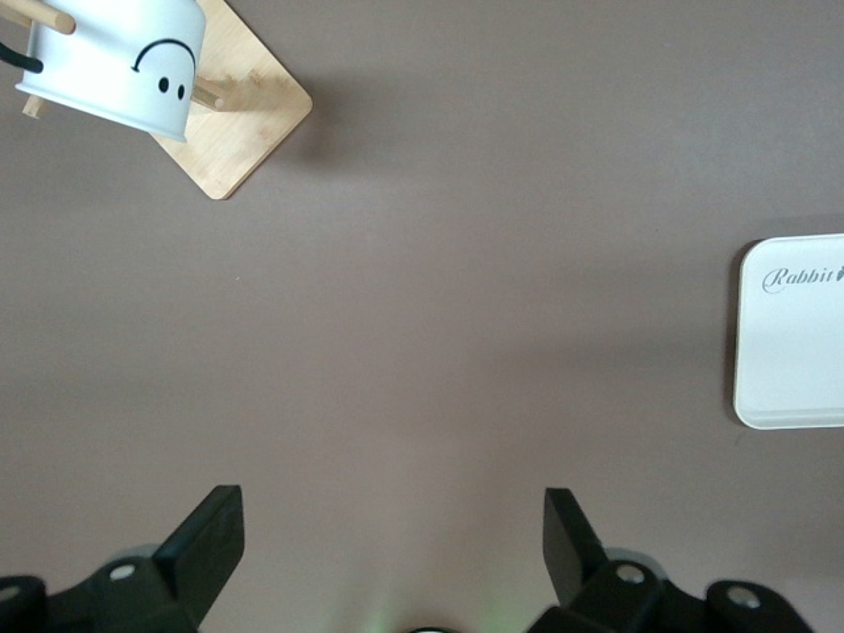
The distance from the gripper fingertips to the black handle at (30, 66) is what in inches? Just the number.
12.3
